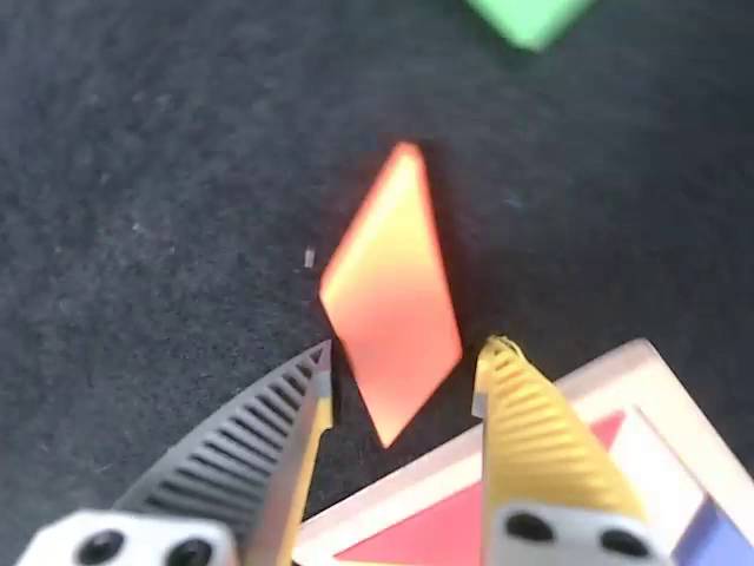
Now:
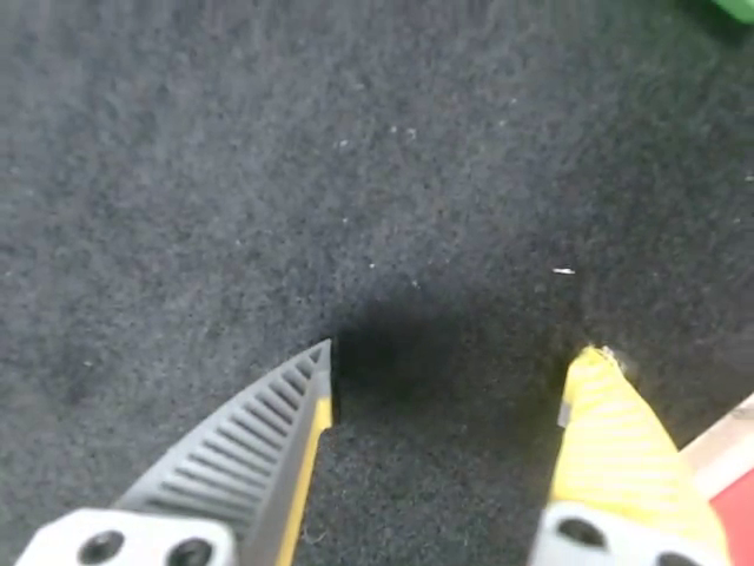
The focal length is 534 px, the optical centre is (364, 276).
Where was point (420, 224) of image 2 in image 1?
[180, 198]
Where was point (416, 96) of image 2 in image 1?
[167, 61]
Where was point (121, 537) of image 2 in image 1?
on the gripper
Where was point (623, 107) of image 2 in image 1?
[394, 114]
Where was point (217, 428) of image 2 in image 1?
on the gripper
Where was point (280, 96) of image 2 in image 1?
[19, 37]
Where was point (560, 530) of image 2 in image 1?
on the gripper
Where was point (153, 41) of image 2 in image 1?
out of view
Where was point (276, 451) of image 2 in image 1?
on the gripper
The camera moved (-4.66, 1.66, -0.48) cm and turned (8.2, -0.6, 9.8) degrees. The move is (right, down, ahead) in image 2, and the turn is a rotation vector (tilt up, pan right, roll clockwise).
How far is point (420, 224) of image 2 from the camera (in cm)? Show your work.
In image 1: (180, 198)
Lens distortion: small
Without the rotation = (180, 198) rotated by (-8.2, 0.6, -9.8) degrees = (183, 306)
Parallax in x = 183 − 420 = -237 px
Pixels from centre = 183 − 364 = -181 px
Depth = (focal length × move right − pixels from centre × move ahead) / parallax = (534 × (-4.66) − (-181) × (-0.48)) / (-237) = (-2488.44 − 86.88) / (-237) = -2575.32 / (-237) = 10.9 cm
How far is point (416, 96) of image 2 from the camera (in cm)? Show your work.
In image 1: (167, 61)
Lens distortion: small
Without the rotation = (167, 61) rotated by (-8.2, 0.6, -9.8) degrees = (155, 180)
Parallax in x = 155 − 416 = -261 px
Pixels from centre = 155 − 364 = -209 px
Depth = (focal length × move right − pixels from centre × move ahead) / parallax = (534 × (-4.66) − (-209) × (-0.48)) / (-261) = (-2488.44 − 100.32) / (-261) = -2588.76 / (-261) = 9.9 cm
